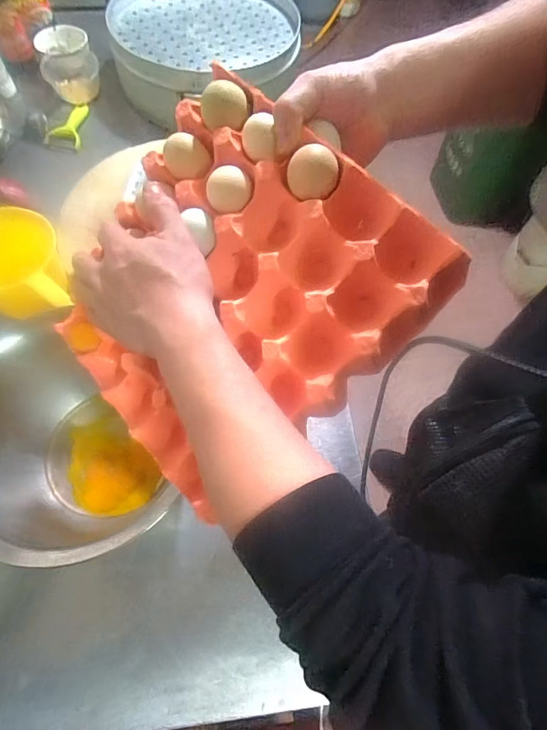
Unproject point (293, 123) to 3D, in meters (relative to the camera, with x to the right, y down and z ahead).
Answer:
(0.015, -0.190, 0.330)

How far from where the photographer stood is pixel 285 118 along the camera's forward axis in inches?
12.77

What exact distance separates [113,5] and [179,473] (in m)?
1.00

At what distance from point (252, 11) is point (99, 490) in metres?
1.08

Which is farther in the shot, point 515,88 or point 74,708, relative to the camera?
point 74,708

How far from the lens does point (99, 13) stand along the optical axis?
3.397ft

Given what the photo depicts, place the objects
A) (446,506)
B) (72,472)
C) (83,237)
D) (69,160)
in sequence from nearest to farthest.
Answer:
(446,506) → (72,472) → (83,237) → (69,160)

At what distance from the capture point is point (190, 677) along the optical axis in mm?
461

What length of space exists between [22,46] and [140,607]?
110.4 centimetres

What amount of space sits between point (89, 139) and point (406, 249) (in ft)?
2.60

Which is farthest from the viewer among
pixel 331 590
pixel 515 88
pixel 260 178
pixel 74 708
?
pixel 74 708

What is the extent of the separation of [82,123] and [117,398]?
2.414ft

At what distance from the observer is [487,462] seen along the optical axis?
0.26 metres

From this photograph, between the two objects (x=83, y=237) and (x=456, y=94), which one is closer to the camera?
(x=456, y=94)

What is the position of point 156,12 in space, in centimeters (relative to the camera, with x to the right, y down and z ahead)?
(-25.3, -75.0, 89.5)

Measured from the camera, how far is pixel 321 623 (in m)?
0.19

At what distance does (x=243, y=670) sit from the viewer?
46.5cm

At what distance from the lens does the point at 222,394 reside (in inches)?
10.07

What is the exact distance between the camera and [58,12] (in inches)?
40.58

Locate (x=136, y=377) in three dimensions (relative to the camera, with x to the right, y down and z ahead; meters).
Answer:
(-0.135, 0.014, 0.392)

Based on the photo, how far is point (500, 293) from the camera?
1.83 metres

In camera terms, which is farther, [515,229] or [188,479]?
[515,229]

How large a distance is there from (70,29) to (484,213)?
1445mm
